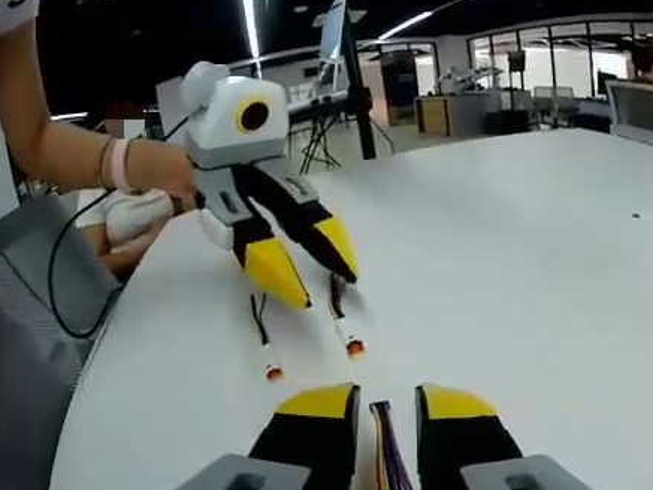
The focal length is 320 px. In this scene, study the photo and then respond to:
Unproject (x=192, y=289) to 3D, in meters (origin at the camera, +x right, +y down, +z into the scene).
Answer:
(-0.142, 0.045, 0.308)

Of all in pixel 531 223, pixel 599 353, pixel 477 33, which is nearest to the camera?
pixel 599 353

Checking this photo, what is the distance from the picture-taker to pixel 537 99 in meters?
4.063

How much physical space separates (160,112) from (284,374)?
682.4cm

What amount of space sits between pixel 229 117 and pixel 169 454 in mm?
215

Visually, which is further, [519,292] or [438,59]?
[438,59]

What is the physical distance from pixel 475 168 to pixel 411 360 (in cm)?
41.7

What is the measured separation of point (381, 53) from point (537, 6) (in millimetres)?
3165

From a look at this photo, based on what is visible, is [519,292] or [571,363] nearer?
[571,363]

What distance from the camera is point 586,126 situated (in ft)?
9.192

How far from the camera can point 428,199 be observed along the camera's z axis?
1.255 feet

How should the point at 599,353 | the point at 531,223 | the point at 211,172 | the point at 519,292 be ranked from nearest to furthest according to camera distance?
the point at 599,353 < the point at 519,292 < the point at 211,172 < the point at 531,223

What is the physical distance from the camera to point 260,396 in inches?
6.59

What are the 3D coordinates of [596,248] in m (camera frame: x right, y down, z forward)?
(0.233, 0.002, 0.202)

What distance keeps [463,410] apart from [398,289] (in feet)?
0.501

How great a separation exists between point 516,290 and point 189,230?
1.575 ft

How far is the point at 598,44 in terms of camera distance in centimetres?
287.8

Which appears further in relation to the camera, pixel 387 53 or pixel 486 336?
pixel 387 53

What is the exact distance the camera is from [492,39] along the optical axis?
15.556ft

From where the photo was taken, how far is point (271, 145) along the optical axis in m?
0.236

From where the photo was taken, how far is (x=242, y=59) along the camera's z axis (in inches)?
215.61

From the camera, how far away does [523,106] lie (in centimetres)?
423.0

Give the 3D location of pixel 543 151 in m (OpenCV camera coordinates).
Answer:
(0.433, -0.197, 0.514)
